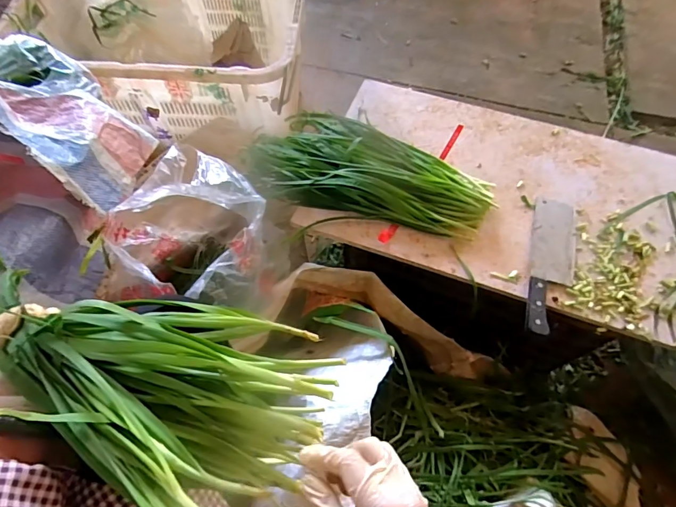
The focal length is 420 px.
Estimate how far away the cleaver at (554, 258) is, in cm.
66.3
